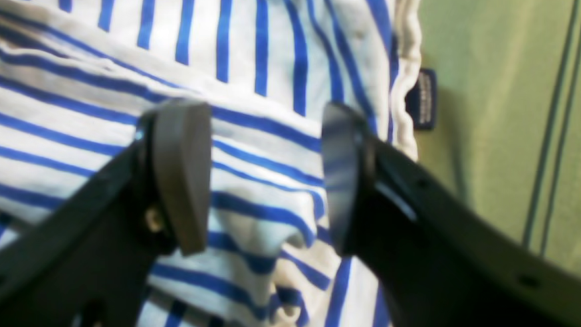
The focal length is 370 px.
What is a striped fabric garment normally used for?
It is normally worn on the body as clothing.

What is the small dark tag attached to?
It is attached to the edge of the striped fabric.

How much more remote from the camera is the surface at (234, 213) than the surface at (158, 161), in millimetres? Answer in a sentence.
The distance from the camera to the surface at (234, 213) minus the distance to the surface at (158, 161) comes out to 55 millimeters.

Pick the nearer of the t-shirt at pixel (38, 82) and the dark tag at pixel (423, 98). Answer in a sentence.
Of the t-shirt at pixel (38, 82) and the dark tag at pixel (423, 98), the lower depth value goes to the t-shirt.

Would you say the surface at (208, 321) sits under 300 millimeters away from the camera? (yes/no)
Yes.

Less than 290 millimeters from the camera: is that where the surface at (544, 45) is? (yes/no)
Yes.

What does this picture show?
A close-up of crumpled white fabric with blue stripes on a green surface, with two blurry dark gripper fingers in the foreground.

